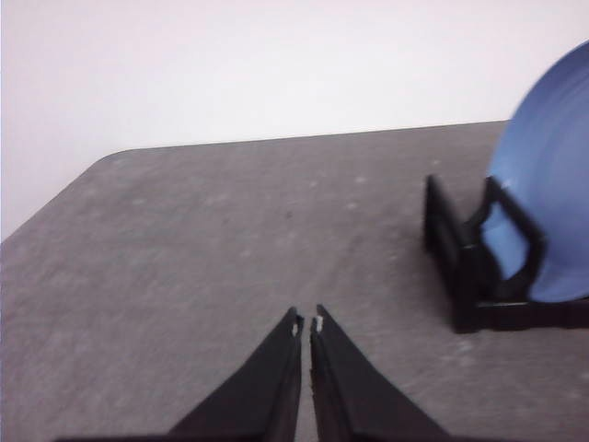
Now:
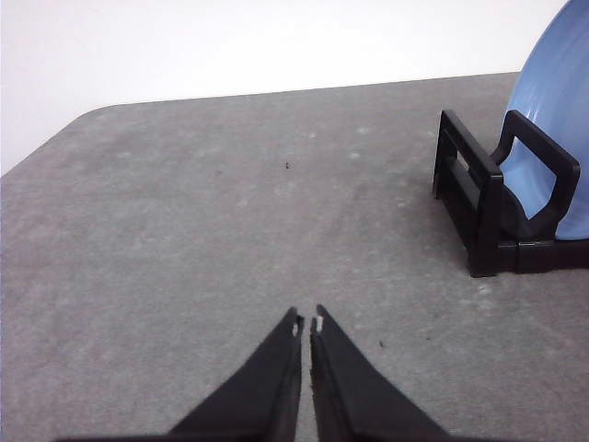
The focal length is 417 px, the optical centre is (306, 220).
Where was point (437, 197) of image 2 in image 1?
[427, 250]
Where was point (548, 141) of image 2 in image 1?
[521, 210]
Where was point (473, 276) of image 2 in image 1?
[456, 332]
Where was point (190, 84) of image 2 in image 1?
[201, 130]
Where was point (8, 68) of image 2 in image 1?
[32, 115]
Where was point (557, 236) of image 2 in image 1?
[530, 298]
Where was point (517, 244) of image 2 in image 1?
[494, 304]
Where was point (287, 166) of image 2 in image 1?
[289, 215]
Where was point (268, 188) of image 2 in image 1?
[270, 238]
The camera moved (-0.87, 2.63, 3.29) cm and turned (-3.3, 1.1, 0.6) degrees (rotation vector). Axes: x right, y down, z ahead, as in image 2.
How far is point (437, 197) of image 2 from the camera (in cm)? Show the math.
Same point in image 1: (427, 250)
Lens distortion: small
Without the rotation = (427, 250) rotated by (3.3, -1.1, -0.6) degrees = (418, 225)
Shift in y = 225 − 197 = 28 px
Pixels from centre = 225 − 220 = 5 px
Depth = (focal length × move down − pixels from centre × move ahead) / shift = (417 × 2.63 − 5 × 3.29) / 28 = (1096.71 − 16.45) / 28 = 1080.26 / 28 = 38.6 cm
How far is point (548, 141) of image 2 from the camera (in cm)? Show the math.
Same point in image 1: (521, 210)
Lens distortion: small
Without the rotation = (521, 210) rotated by (3.3, -1.1, -0.6) degrees = (511, 184)
Shift in y = 184 − 141 = 43 px
Pixels from centre = 184 − 220 = -36 px
Depth = (focal length × move down − pixels from centre × move ahead) / shift = (417 × 2.63 − (-36) × 3.29) / 43 = (1096.71 − (-118.44)) / 43 = 1215.15 / 43 = 28.3 cm
